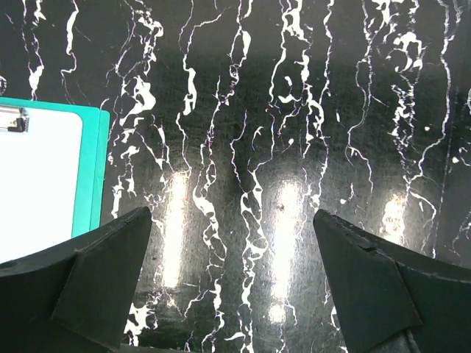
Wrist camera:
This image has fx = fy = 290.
Aligning the TCP with the clipboard seen at x=37, y=184 requires a shift to the left.
Moving straight along its axis, the tool tip reaches the level of the clipboard seen at x=37, y=184 after 12.1 centimeters.
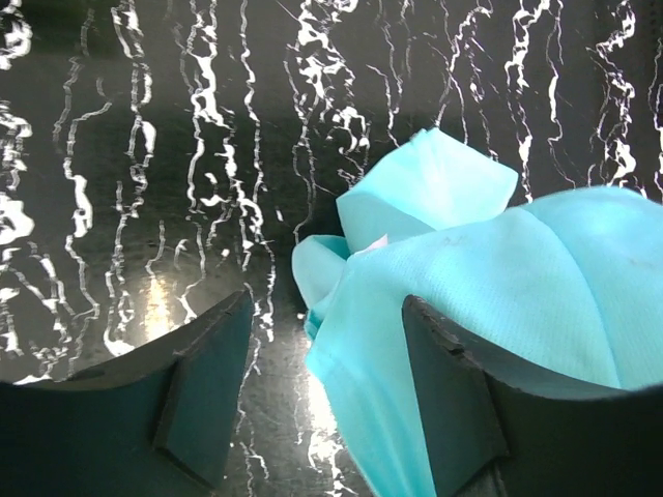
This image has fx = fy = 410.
Aligning the TCP with the shirt seen at x=496, y=280 requires a shift to the right.
Moving straight along its axis, the tool tip reaches the level of the shirt seen at x=496, y=280 after 1.4 centimeters.
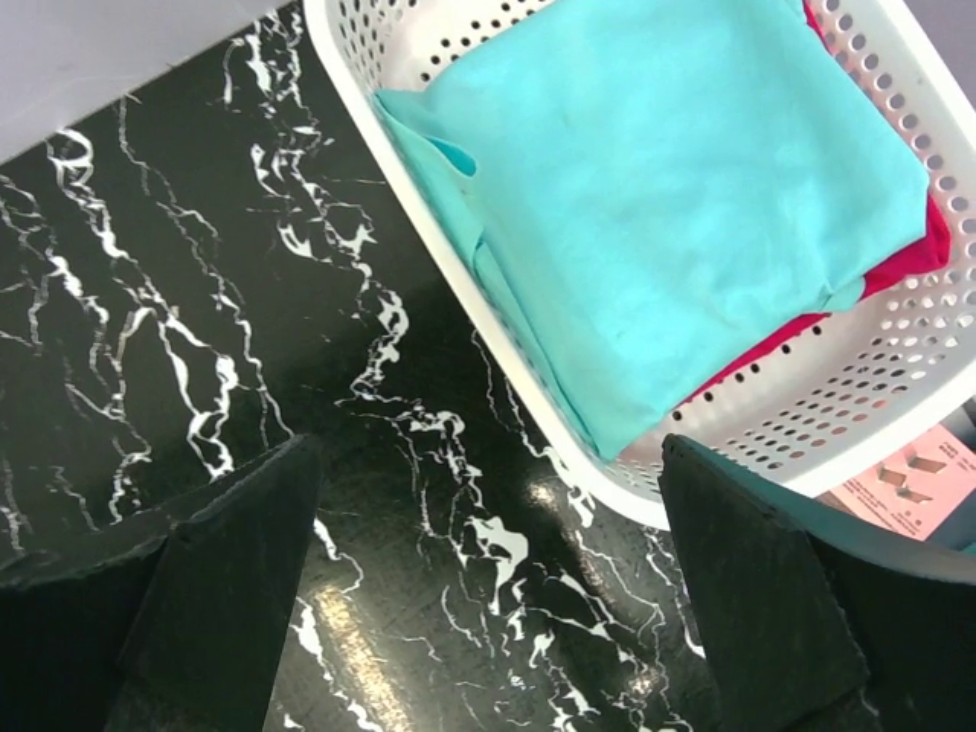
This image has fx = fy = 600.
Aligning the TCP with the crimson t-shirt seen at x=912, y=252 requires a shift to the right.
Moving straight along its axis, the tool tip reaches the level of the crimson t-shirt seen at x=912, y=252 after 15.7 centimeters.
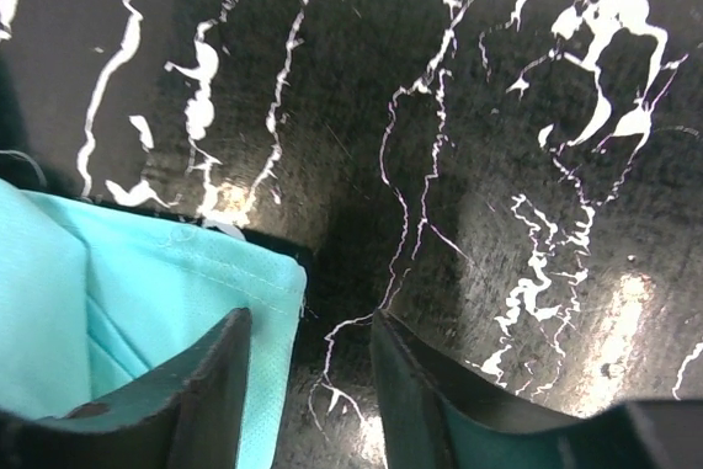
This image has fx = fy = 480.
Aligning the TCP with the shirt seen at x=249, y=283 requires a shift to the left.
Moving straight along its axis, the tool tip reaches the level of the shirt seen at x=249, y=283 after 0.9 centimeters.
